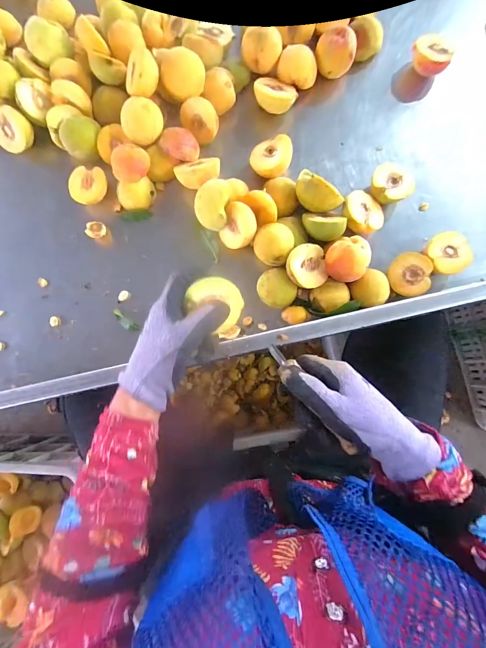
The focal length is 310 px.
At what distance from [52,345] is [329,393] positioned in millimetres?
393

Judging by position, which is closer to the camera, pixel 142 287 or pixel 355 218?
pixel 355 218

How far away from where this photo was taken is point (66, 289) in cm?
46.4

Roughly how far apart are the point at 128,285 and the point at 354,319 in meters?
0.324

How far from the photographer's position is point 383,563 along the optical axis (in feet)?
0.688

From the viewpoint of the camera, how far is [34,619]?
243mm

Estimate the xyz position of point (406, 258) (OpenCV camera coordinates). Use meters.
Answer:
(0.218, -0.087, 0.415)

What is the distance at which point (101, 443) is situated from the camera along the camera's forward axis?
285 mm

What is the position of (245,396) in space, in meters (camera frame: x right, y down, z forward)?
(0.005, 0.142, 0.613)

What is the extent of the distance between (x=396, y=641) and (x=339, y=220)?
1.289ft

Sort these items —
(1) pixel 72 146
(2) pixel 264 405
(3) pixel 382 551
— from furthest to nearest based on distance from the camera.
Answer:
(2) pixel 264 405 > (1) pixel 72 146 > (3) pixel 382 551

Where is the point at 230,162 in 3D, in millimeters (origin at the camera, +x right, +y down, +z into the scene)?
(-20, -269, 518)

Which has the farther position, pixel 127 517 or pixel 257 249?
pixel 257 249

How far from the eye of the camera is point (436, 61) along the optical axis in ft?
1.504

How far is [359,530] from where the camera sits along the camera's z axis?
23.3 centimetres

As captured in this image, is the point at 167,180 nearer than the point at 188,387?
Yes

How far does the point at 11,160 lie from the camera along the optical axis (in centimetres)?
47.3

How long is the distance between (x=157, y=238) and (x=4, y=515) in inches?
24.45

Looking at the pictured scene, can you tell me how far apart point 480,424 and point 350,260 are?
0.681 meters

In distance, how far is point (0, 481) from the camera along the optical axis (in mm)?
600

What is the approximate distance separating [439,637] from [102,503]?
25.5cm

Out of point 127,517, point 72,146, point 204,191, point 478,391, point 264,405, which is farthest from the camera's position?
point 478,391

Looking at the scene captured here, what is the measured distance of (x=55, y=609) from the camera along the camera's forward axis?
245mm
